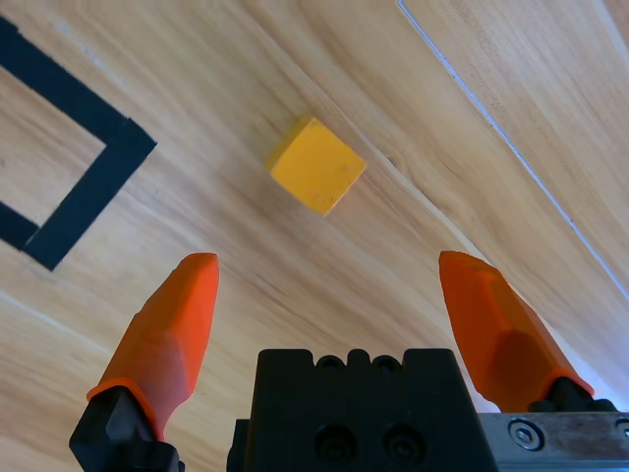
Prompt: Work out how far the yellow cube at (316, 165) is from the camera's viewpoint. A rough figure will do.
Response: 21 centimeters from the camera.

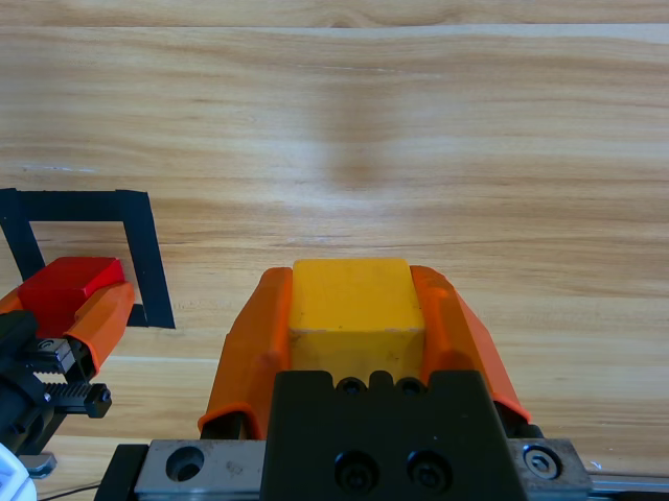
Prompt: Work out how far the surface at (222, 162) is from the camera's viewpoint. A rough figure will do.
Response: 24 centimeters from the camera.

